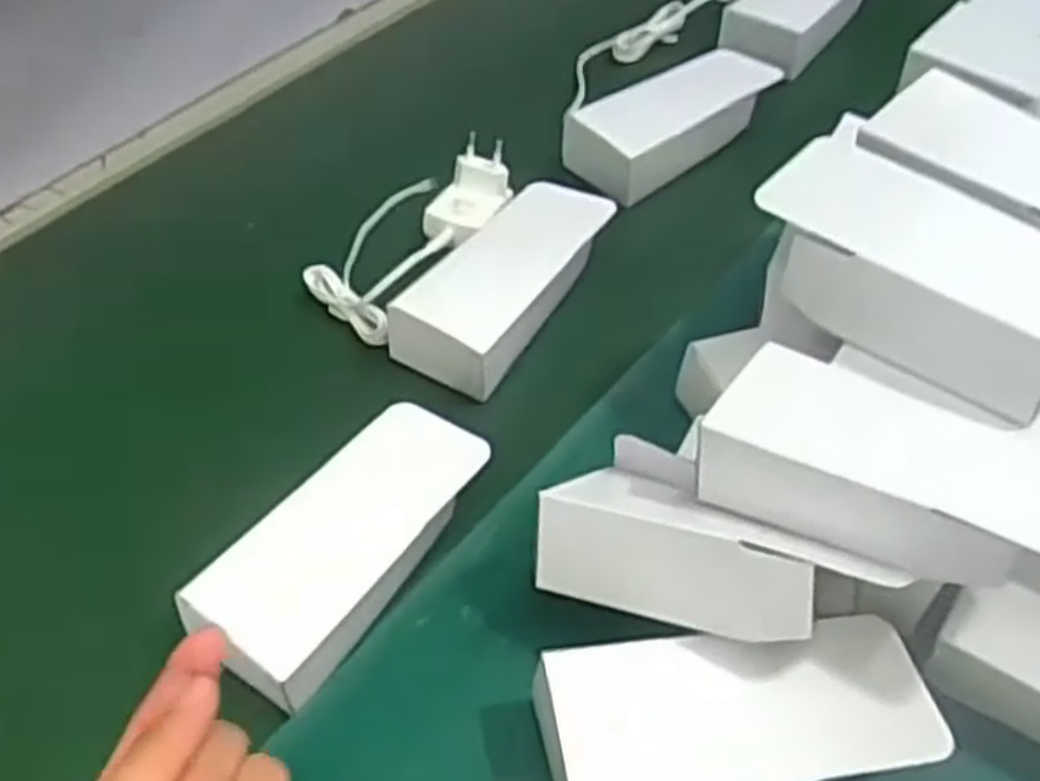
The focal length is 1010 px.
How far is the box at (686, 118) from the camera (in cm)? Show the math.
Edges: (571, 173), (781, 69)
True size ≈ 15.9 cm
Size in the image = sqrt((781 - 571)^2 + (173 - 69)^2) = 234 px
Depth = focal length * true size / size in the image = 1010 * 15.9 / 234 = 68.6 cm
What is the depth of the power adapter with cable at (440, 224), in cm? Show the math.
Edges: (314, 298), (502, 140)
True size ≈ 15.3 cm
Size in the image = sqrt((502 - 314)^2 + (298 - 140)^2) = 246 px
Depth = focal length * true size / size in the image = 1010 * 15.3 / 246 = 62.8 cm
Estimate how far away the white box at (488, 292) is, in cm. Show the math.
Edges: (562, 186), (422, 373)
True size ≈ 13.6 cm
Size in the image = sqrt((562 - 422)^2 + (373 - 186)^2) = 234 px
Depth = focal length * true size / size in the image = 1010 * 13.6 / 234 = 58.7 cm
